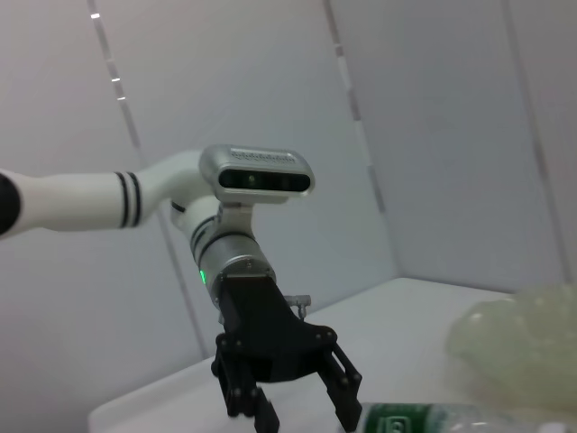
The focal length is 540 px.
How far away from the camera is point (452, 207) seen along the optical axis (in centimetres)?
87.3

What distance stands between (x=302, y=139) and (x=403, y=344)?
438 mm

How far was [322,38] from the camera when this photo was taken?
1.012 meters

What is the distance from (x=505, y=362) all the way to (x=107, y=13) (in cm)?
78.6

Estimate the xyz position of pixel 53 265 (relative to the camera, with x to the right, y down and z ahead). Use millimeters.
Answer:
(-387, 77, 885)

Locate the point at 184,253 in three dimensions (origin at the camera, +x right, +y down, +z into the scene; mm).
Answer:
(-192, 63, 952)

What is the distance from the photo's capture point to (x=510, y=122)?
706 millimetres

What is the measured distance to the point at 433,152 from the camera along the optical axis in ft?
2.851

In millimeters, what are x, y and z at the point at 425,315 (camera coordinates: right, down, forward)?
(197, 146, 823)

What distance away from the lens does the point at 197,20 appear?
0.943m

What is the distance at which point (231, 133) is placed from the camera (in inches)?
38.15

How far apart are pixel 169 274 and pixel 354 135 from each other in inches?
16.86

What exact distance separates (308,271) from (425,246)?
0.216m

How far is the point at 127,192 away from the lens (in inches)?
21.04

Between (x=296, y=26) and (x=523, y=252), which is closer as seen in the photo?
(x=523, y=252)

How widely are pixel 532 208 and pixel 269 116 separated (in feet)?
1.567

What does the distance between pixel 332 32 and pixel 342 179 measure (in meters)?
0.274

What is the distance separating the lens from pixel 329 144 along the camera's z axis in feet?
3.371

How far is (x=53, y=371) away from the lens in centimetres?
88.4

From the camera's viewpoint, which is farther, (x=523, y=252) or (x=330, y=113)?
(x=330, y=113)
